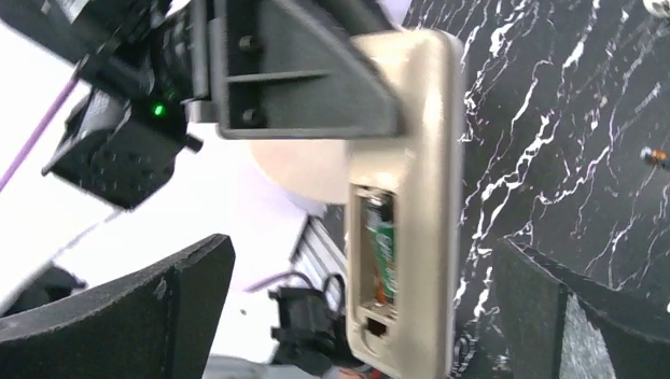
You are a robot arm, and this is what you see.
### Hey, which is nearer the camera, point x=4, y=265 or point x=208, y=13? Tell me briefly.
Point x=208, y=13, I think.

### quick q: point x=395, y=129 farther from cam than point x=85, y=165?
No.

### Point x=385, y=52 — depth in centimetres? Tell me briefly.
Maybe 15.8 cm.

